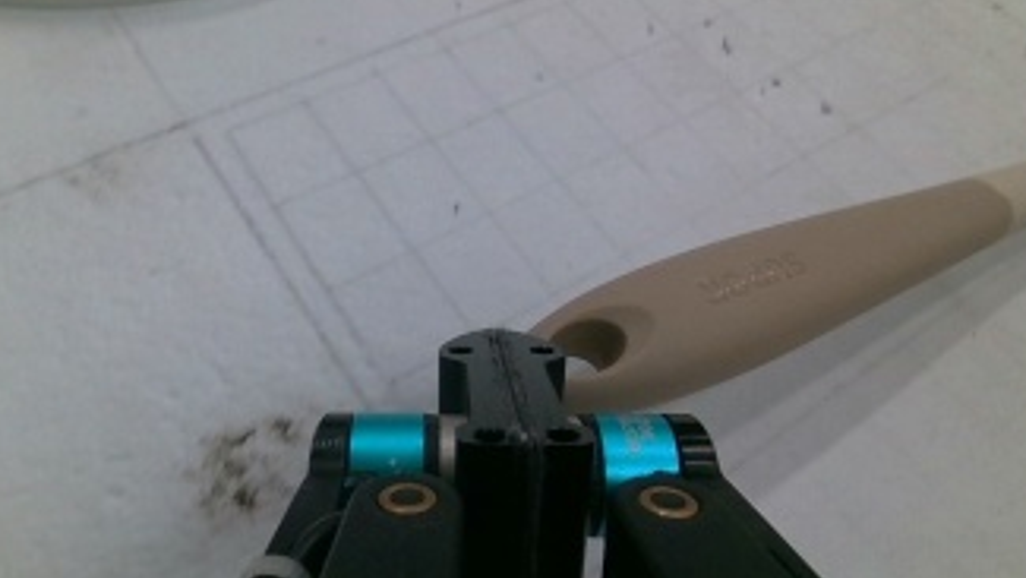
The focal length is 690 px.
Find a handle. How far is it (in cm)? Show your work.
Position in the image: (771, 289)
Edges: (809, 219), (846, 320)
Apparent size = √((846 − 809)² + (320 − 219)²) = 108 px
Real size ≈ 2.1 cm
Depth = focal length × real size / apparent size = 690 × 2.1 / 108 = 13.4 cm
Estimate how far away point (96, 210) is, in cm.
14.4
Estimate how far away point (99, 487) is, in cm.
11.9
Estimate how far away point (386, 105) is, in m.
0.164
